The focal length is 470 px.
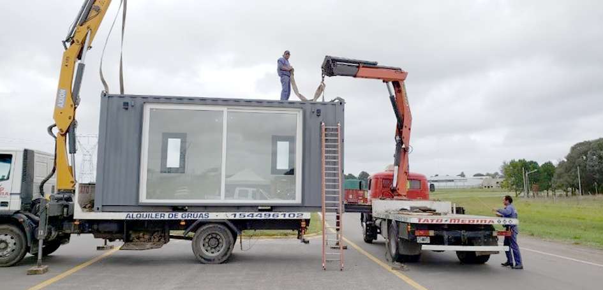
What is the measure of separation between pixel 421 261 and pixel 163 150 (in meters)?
6.51

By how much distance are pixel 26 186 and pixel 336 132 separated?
6.91 metres

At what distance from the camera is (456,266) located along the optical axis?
409 inches

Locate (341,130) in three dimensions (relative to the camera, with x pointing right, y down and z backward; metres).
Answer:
(0.91, -0.34, -10.75)

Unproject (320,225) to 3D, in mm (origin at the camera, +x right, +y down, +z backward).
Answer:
(855, 3715, -21672)

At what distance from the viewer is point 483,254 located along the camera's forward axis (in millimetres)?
9953

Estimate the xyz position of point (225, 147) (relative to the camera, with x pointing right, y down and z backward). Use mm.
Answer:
(-1729, 58, -10680)

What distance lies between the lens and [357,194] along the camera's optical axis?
20.8m

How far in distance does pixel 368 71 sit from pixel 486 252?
6255 millimetres

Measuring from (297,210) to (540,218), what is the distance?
21.5 meters

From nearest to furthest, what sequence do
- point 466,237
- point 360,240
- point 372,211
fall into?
point 466,237, point 372,211, point 360,240

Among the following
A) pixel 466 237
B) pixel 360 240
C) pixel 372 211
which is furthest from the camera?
pixel 360 240

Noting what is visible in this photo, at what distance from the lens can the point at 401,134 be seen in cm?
1444

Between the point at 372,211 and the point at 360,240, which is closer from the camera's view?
the point at 372,211

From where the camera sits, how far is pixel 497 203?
41.0m

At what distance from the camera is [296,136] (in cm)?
1083

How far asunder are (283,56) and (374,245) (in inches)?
263

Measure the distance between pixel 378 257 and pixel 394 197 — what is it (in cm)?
326

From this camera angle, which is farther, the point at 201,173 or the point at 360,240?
the point at 360,240

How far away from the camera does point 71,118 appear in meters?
10.9

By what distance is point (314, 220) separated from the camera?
80.1 ft

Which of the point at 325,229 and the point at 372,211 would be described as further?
the point at 372,211

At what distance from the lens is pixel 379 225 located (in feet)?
41.5
